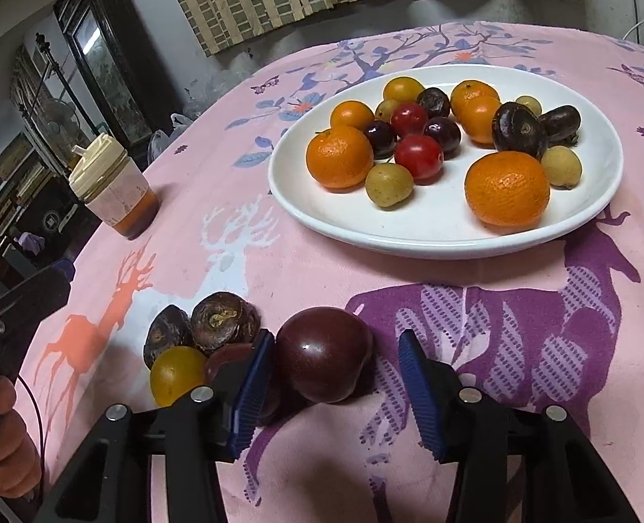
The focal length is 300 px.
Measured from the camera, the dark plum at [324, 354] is 4.3 inches away.
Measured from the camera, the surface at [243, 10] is 31.9 inches away.
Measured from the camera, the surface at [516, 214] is 4.5 inches away.
